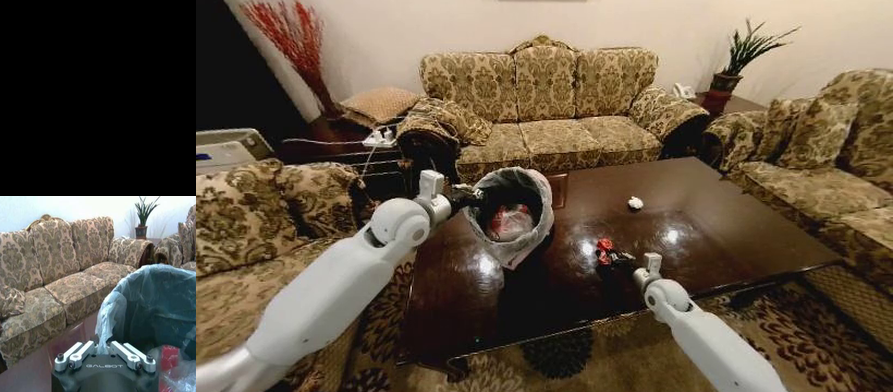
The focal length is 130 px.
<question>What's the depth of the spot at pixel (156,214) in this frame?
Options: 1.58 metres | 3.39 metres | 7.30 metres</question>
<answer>3.39 metres</answer>
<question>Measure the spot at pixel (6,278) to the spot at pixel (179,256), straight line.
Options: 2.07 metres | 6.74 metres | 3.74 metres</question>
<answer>2.07 metres</answer>
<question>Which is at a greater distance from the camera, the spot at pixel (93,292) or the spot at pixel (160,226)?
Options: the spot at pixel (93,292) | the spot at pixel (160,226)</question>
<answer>the spot at pixel (160,226)</answer>
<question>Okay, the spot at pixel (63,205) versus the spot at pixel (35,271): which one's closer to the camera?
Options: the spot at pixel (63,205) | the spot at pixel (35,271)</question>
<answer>the spot at pixel (35,271)</answer>
